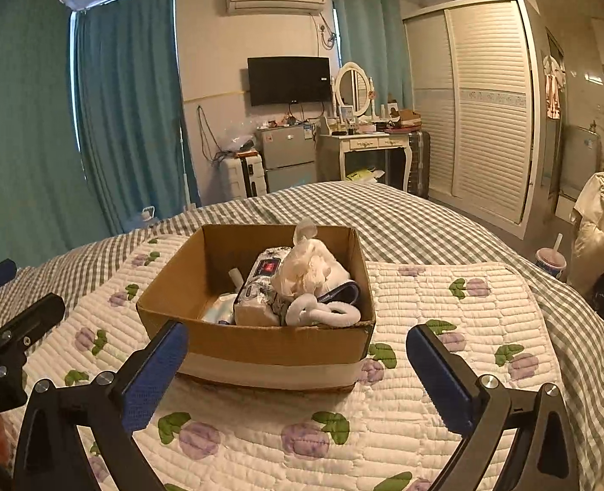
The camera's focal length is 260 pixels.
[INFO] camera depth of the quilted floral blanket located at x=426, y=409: 20.5cm
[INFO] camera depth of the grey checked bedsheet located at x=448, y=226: 48.9cm
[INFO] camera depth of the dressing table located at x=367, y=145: 199.6cm
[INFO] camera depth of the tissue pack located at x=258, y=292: 26.0cm
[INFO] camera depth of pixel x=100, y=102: 142.3cm
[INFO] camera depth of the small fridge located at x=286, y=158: 187.1cm
